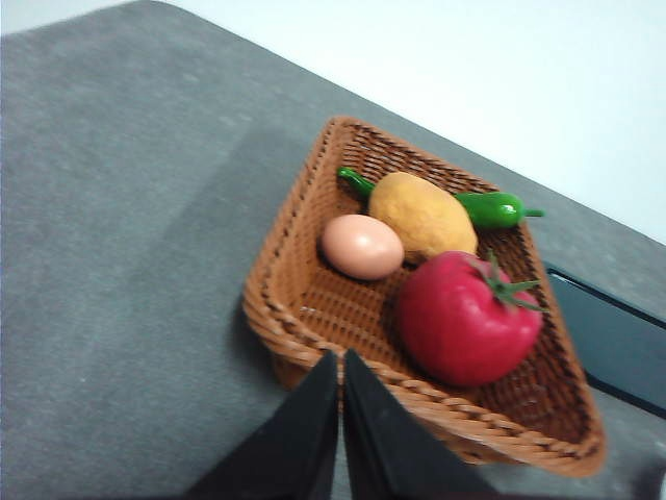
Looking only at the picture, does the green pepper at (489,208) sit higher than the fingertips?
Yes.
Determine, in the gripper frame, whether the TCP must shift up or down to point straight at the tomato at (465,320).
To aim directly at the tomato at (465,320), the end effector must shift, in its own frame, down.
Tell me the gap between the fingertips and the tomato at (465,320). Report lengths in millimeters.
My estimate: 145 millimeters.
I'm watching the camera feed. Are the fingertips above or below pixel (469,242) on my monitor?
In the frame, the fingertips are below pixel (469,242).
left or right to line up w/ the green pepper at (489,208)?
That's right.
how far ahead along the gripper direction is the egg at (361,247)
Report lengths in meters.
Roughly 0.186 meters ahead of the tips.
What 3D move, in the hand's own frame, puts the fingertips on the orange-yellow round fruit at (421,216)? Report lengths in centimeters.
You'd move 5.8 centimeters to the right, 2.6 centimeters down and 22.6 centimeters forward.
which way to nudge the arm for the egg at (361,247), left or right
Right, that's it.
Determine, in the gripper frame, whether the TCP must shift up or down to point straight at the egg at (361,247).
In the gripper frame, the vertical direction toward the egg at (361,247) is down.
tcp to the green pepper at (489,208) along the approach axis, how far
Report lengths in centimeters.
28.0 centimeters along the approach axis.
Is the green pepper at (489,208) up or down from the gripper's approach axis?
For pointing at the green pepper at (489,208), the required vertical shift in the end effector's frame is down.
